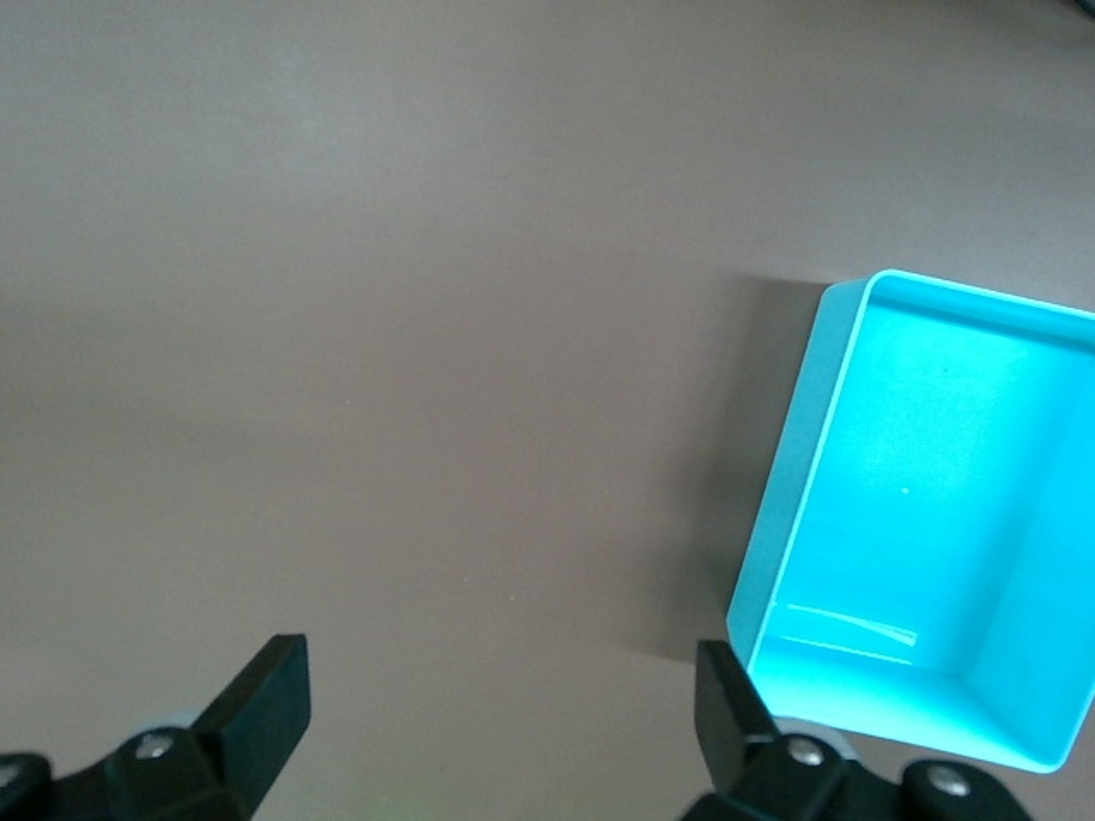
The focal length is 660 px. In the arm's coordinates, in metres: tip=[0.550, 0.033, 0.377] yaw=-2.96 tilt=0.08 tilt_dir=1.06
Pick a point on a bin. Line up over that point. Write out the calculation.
Bin: pixel (777, 496)
Where the gripper would land: (558, 402)
Offset right in the image ≈ 0.169 m
Offset up in the image ≈ -0.069 m
Image right, in the arm's axes = (cos(yaw), sin(yaw)) = (cos(-2.96), sin(-2.96)) = (-0.984, -0.181)
Image up, in the arm's axes = (-sin(yaw), cos(yaw)) = (0.181, -0.984)
Move = offset right × image right + offset up × image up = 0.169 × (-0.984, -0.181) + (-0.069) × (0.181, -0.984) = (-0.179, 0.037) m
New position = tip + move = (0.550, 0.033) + (-0.179, 0.037) = (0.371, 0.070) m
Distance to move = √((-0.179)² + 0.037²) = 0.183 m
Lined up before the move (within 0.02 m)? 0.183 ≥ 0.02, so no
